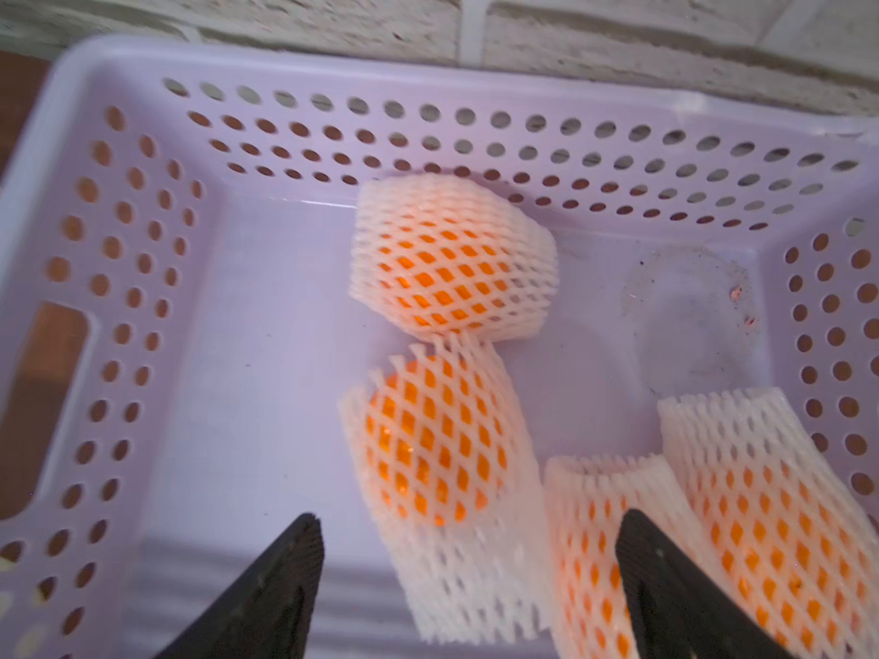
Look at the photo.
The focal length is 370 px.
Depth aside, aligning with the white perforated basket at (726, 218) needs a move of 0.13m right and 0.05m up.
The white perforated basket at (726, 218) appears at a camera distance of 0.19m.
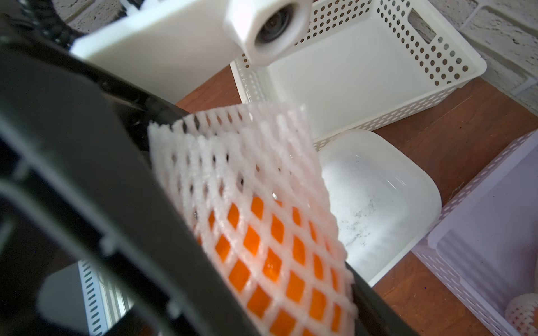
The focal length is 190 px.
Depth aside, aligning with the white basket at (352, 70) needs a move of 0.18m right and 0.08m up.
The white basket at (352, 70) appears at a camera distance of 0.38m.
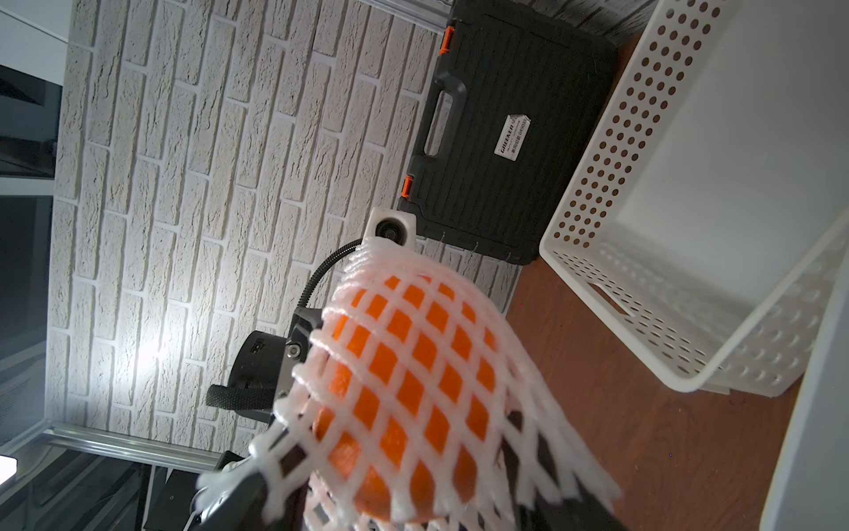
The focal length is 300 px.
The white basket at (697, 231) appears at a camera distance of 0.30m.
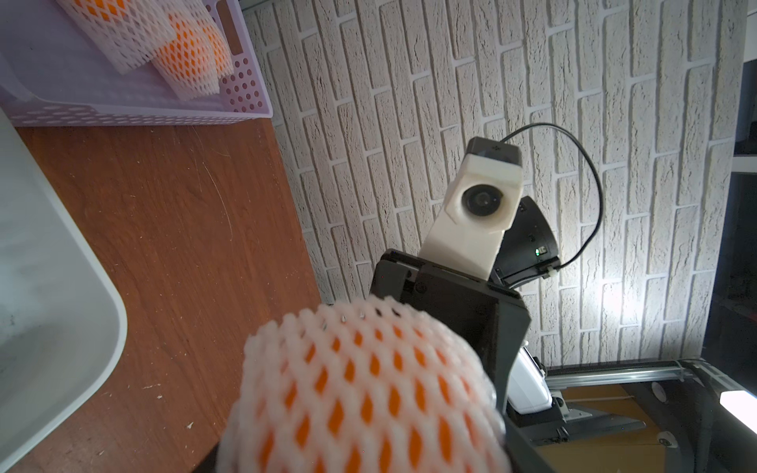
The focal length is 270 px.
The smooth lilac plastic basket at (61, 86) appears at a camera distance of 0.24m.
